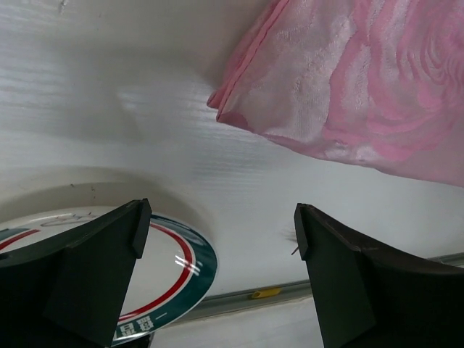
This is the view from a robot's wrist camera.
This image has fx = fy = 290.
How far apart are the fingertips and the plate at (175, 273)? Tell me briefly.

About 0.136 m from the plate at (175, 273).

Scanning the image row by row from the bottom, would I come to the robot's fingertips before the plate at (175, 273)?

No.

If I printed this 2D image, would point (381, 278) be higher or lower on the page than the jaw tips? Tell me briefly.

Point (381, 278) is lower in the 2D image.

